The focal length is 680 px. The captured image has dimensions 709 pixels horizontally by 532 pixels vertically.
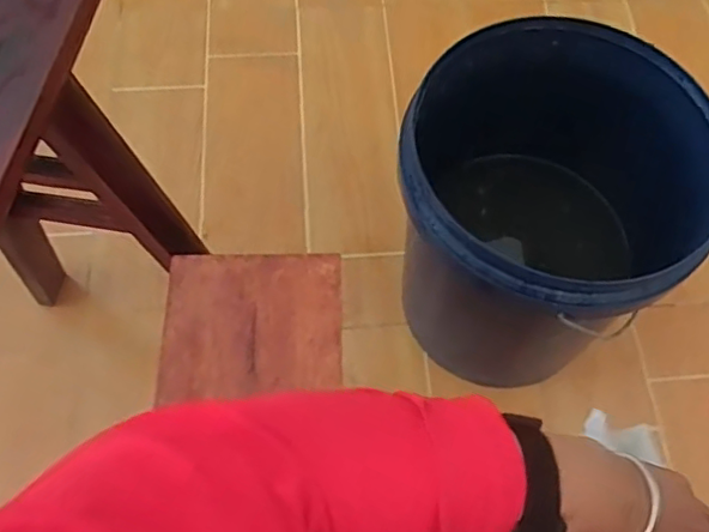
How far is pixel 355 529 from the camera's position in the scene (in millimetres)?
269

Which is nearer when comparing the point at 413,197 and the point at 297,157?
the point at 413,197

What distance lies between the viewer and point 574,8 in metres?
1.108

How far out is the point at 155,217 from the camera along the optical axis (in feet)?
2.101

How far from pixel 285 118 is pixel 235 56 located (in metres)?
0.128

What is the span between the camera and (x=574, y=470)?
33.5 cm

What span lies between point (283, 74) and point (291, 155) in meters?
0.139

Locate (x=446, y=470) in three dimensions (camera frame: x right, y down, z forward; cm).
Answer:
(3.9, 8.5, 28.6)

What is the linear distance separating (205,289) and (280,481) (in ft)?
1.123

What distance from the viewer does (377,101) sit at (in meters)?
1.034

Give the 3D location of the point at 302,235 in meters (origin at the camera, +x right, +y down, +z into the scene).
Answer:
(-0.071, -0.043, 0.952)

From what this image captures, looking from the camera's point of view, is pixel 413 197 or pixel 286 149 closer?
pixel 413 197

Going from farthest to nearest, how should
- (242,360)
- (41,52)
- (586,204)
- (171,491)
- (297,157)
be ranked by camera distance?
(297,157), (586,204), (242,360), (41,52), (171,491)

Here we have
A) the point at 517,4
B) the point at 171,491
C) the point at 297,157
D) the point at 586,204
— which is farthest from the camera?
the point at 517,4

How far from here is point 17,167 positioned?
0.450 meters

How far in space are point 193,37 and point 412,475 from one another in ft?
3.093

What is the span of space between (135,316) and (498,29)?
558 mm

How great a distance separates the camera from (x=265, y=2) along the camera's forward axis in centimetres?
110.0

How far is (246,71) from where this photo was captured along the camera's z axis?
1047 millimetres

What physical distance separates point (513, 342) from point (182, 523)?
656 mm

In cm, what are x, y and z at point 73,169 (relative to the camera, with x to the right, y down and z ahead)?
(-24.2, -8.4, 60.4)

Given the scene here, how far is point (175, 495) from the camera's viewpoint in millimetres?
225

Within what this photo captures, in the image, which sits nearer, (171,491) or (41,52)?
(171,491)
